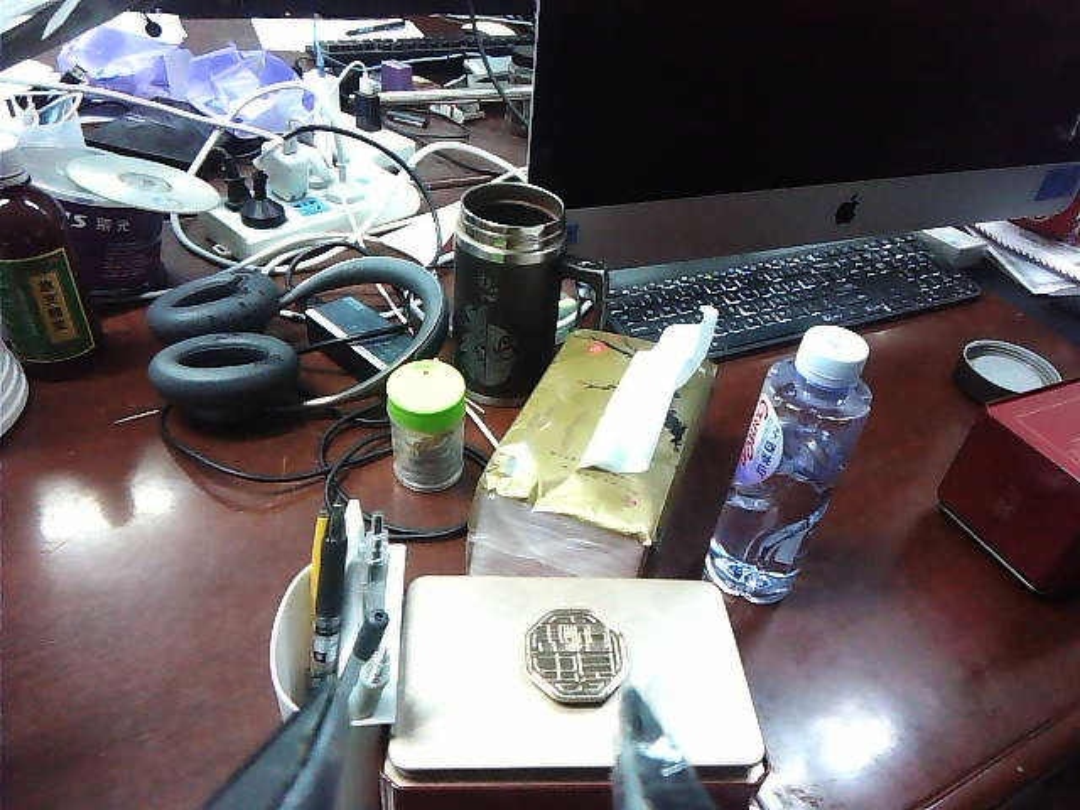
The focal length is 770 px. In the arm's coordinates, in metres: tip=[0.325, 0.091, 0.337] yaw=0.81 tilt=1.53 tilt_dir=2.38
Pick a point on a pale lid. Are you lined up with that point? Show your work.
Pale lid: pixel (456, 675)
Going straight down, the gripper lands: below the image
Offset right in the image: about -0.021 m
Offset up in the image: about 0.144 m
Image right, in the arm's axes = (cos(yaw), sin(yaw)) = (cos(0.81), sin(0.81)) = (0.689, 0.724)
Image up, in the arm's axes = (-sin(yaw), cos(yaw)) = (-0.724, 0.689)
Move = offset right * image right + offset up * image up = -0.021 * (0.689, 0.724) + 0.144 * (-0.724, 0.689) = (-0.119, 0.084) m
Target = tip + move = (0.325, 0.091) + (-0.119, 0.084) = (0.206, 0.175) m
Distance to move = sqrt((-0.119)^2 + 0.084^2) = 0.146 m
Lined up (within 0.02 m)? 0.146 >= 0.02, so no
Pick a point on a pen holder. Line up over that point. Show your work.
Pen holder: pixel (291, 657)
Going straight down, the gripper lands: below the image
Offset right in the image: about -0.088 m
Offset up in the image: about 0.144 m
Image right, in the arm's axes = (cos(yaw), sin(yaw)) = (cos(0.81), sin(0.81)) = (0.689, 0.724)
Image up, in the arm's axes = (-sin(yaw), cos(yaw)) = (-0.724, 0.689)
Move = offset right * image right + offset up * image up = -0.088 * (0.689, 0.724) + 0.144 * (-0.724, 0.689) = (-0.165, 0.036) m
Target = tip + move = (0.325, 0.091) + (-0.165, 0.036) = (0.160, 0.127) m
Distance to move = sqrt((-0.165)^2 + 0.036^2) = 0.169 m
Lined up before the move (within 0.02 m)? 0.169 >= 0.02, so no
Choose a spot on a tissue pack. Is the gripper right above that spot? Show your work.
Tissue pack: pixel (577, 446)
Going straight down, the gripper lands: below the image
Offset right in the image: about 0.031 m
Offset up in the image: about 0.289 m
Image right, in the arm's axes = (cos(yaw), sin(yaw)) = (cos(0.81), sin(0.81)) = (0.689, 0.724)
Image up, in the arm's axes = (-sin(yaw), cos(yaw)) = (-0.724, 0.689)
Move = offset right * image right + offset up * image up = 0.031 * (0.689, 0.724) + 0.289 * (-0.724, 0.689) = (-0.188, 0.222) m
Target = tip + move = (0.325, 0.091) + (-0.188, 0.222) = (0.137, 0.313) m
Distance to move = sqrt((-0.188)^2 + 0.222^2) = 0.291 m
Lined up (within 0.02 m)? 0.291 >= 0.02, so no
